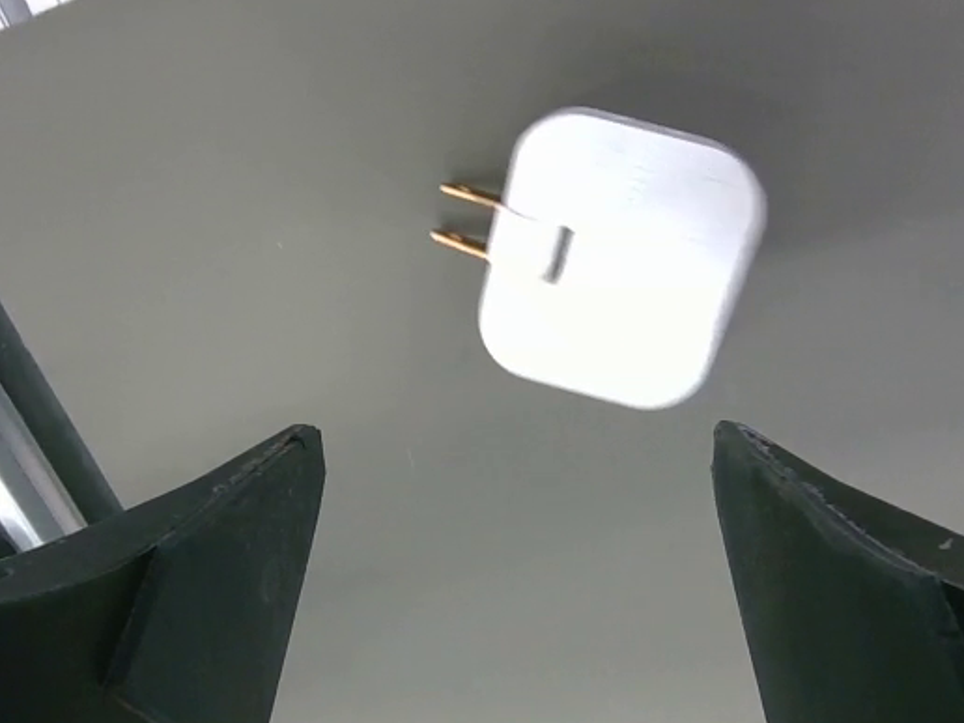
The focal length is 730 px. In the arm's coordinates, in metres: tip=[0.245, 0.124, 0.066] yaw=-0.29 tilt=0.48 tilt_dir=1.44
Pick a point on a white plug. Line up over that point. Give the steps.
White plug: at (626, 225)
Where the gripper would land: (529, 367)
Offset right in the picture ≈ 0.021 m
Offset up in the picture ≈ 0.037 m
Picture right, in the arm's axes = (cos(yaw), sin(yaw)) = (cos(-0.29), sin(-0.29)) = (0.958, -0.286)
Picture up, in the arm's axes = (-sin(yaw), cos(yaw)) = (0.286, 0.958)
Move = offset right × picture right + offset up × picture up = 0.021 × (0.958, -0.286) + 0.037 × (0.286, 0.958) = (0.031, 0.029) m
New position = tip + move = (0.245, 0.124) + (0.031, 0.029) = (0.276, 0.153) m
Length of the move = √(0.031² + 0.029²) = 0.042 m
Lined up before moving (within 0.02 m)? 0.042 ≥ 0.02, so no
